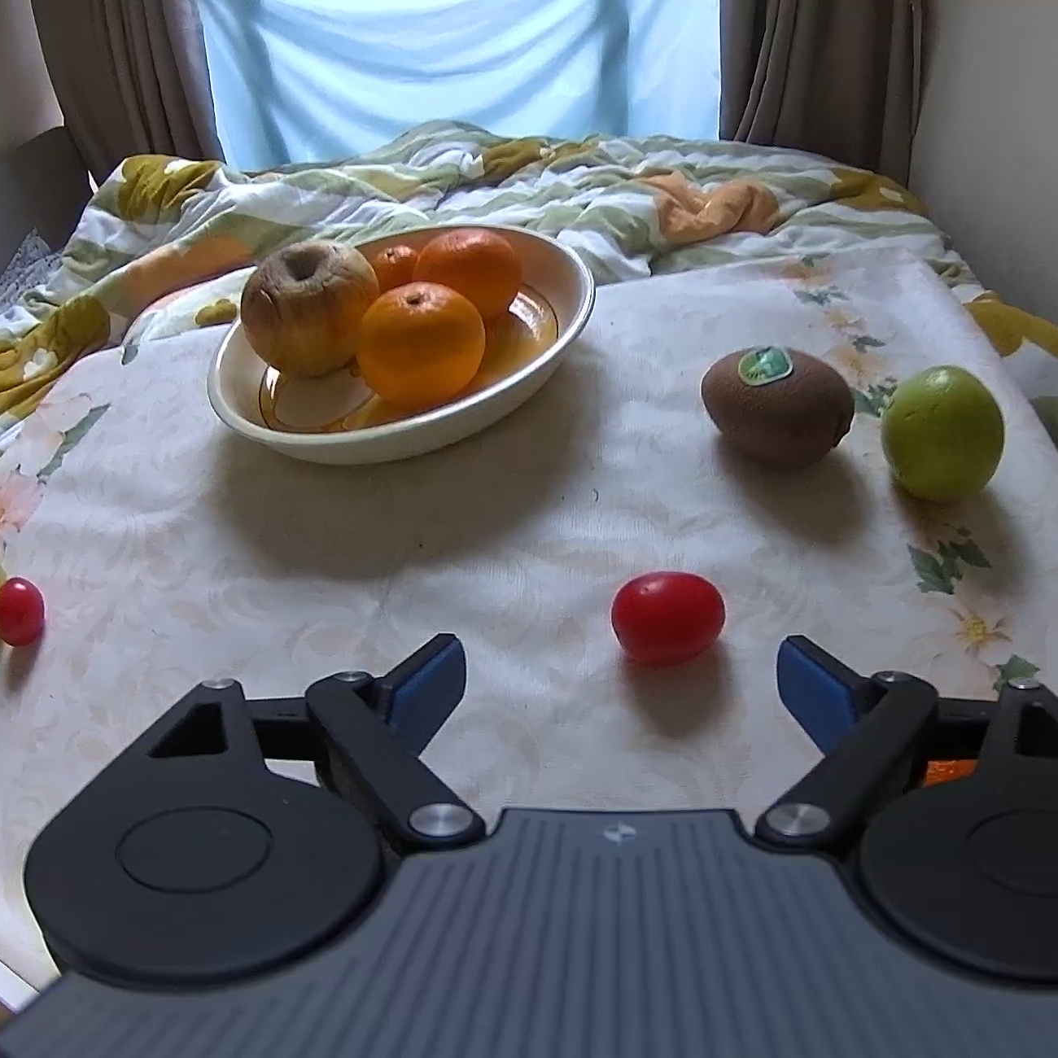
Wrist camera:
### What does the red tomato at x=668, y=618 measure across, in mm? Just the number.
34

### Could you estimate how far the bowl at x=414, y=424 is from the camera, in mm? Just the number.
207

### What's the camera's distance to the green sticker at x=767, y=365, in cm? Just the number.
21.9

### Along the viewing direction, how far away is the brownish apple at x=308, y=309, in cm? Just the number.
23.5

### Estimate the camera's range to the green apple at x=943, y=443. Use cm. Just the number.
20.3

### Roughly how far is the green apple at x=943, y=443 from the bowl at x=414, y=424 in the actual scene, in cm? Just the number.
19.4

